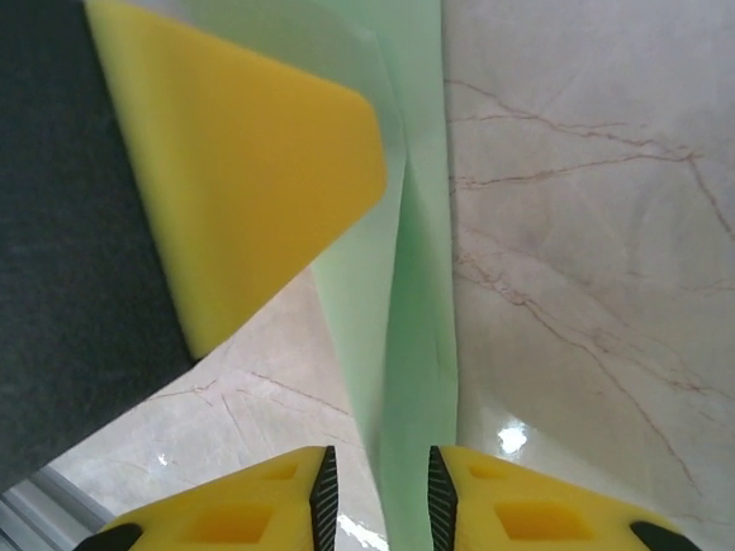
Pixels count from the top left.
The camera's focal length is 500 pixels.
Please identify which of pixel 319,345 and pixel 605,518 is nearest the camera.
pixel 605,518
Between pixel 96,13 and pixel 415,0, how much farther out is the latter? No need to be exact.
6 centimeters
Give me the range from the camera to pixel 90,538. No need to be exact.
6 centimeters
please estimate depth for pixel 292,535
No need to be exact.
6 centimeters
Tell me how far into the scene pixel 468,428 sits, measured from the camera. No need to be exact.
11 centimeters
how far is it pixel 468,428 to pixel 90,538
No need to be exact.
8 centimeters
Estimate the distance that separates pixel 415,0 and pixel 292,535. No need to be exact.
10 centimeters
